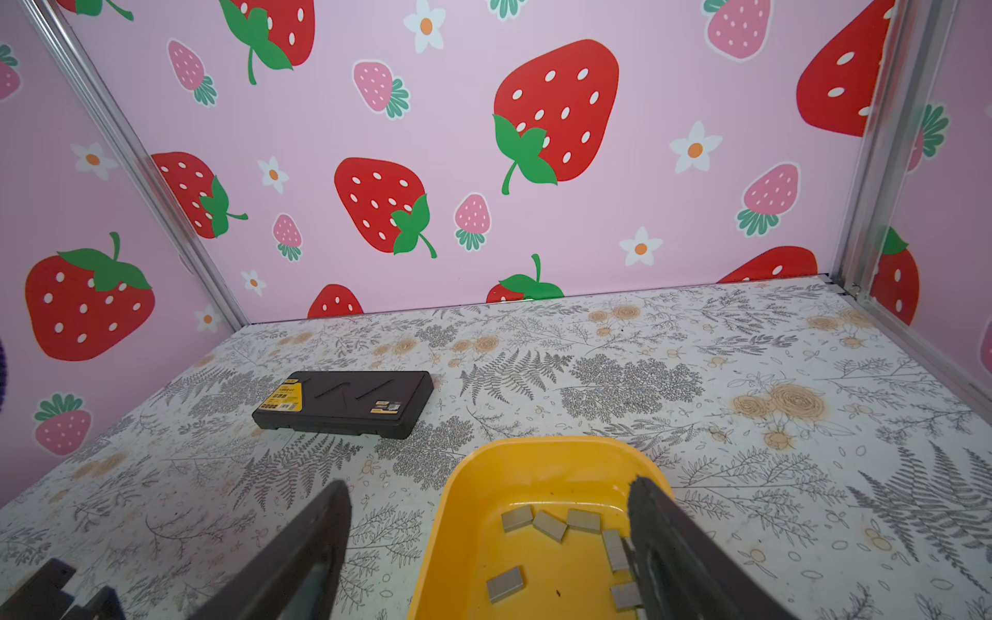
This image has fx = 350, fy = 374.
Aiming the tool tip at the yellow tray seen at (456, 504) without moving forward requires 2.4cm to the left and 16.9cm down.
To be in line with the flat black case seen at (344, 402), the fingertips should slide 18.9cm to the left.
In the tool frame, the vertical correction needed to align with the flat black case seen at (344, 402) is 23.1cm down.
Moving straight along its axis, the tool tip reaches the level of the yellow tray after 11.6cm.
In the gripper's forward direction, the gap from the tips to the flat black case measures 29.5cm.
